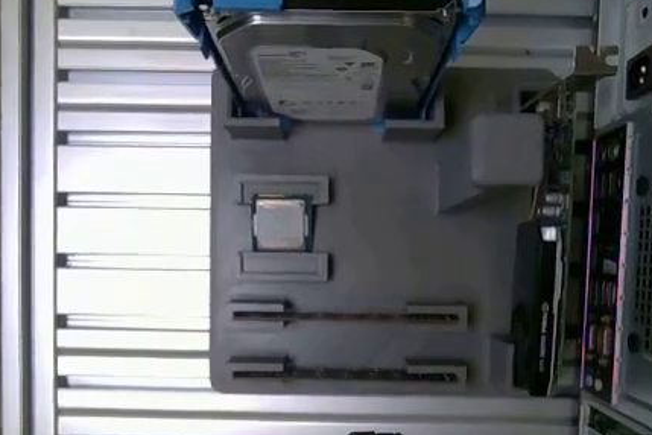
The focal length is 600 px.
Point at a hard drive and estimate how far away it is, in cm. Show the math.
Pixel: (318, 46)
Edge pixels: (194, 36), (460, 46)
Apparent size = sqrt((460 - 194)**2 + (46 - 36)**2) = 266 px
True size ~ 11.1 cm
Depth = focal length * true size / apparent size = 600 * 11.1 / 266 = 25.0 cm
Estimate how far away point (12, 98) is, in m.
0.378
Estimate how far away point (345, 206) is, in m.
0.377
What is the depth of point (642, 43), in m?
0.341
